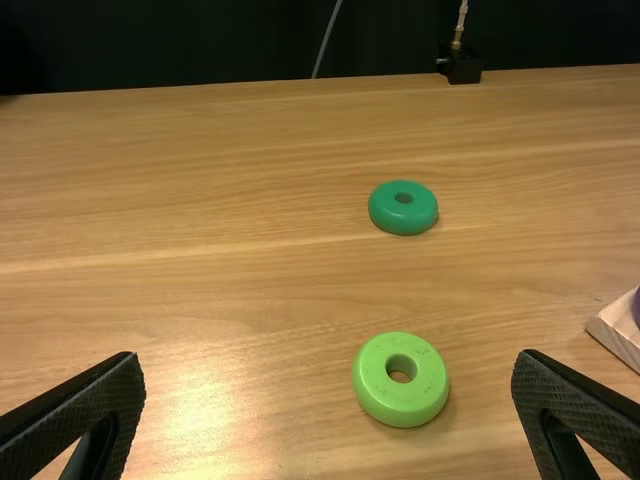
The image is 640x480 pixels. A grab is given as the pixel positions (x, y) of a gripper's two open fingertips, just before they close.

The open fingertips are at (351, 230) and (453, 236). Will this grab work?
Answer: No

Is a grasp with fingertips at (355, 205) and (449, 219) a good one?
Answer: Yes

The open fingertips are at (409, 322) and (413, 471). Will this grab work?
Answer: Yes

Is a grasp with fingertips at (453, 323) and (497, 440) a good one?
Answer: No

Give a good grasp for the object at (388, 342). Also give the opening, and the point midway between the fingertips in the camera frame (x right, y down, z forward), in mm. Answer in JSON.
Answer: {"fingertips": [[335, 364], [464, 407]], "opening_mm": 74, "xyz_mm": [41, 82, 218]}

